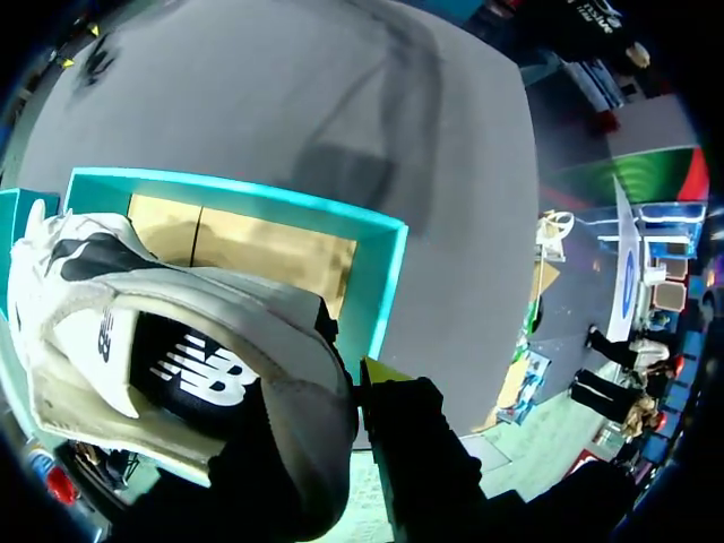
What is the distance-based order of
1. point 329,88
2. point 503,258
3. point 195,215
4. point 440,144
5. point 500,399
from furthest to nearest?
point 500,399 > point 503,258 > point 440,144 > point 329,88 > point 195,215

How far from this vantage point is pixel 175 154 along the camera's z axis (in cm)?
25.1

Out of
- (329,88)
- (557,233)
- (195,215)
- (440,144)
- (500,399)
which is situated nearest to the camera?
(195,215)

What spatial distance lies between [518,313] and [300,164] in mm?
474

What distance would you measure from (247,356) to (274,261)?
22.9 cm

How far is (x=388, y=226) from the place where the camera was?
18.3 centimetres

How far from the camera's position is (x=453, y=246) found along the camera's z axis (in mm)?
346

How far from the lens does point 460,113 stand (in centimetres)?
33.6

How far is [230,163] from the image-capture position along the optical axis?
272 mm

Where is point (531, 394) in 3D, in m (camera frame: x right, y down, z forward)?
(1.117, 0.778, 1.043)

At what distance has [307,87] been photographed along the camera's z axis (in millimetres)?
282

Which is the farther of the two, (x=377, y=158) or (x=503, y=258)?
(x=503, y=258)

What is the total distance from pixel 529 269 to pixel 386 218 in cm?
40.0

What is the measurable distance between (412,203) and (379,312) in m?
0.20

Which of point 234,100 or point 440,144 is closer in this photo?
point 234,100

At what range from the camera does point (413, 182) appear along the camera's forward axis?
326 mm

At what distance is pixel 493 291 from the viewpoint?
0.37 m

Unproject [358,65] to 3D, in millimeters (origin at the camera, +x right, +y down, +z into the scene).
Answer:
(8, -346, 293)

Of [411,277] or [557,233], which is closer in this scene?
[411,277]

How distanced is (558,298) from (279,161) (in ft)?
7.21

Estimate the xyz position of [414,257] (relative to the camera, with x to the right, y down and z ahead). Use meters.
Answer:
(0.087, -0.019, 0.334)

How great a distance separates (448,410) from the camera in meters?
0.37

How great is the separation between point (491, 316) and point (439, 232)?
0.613 ft
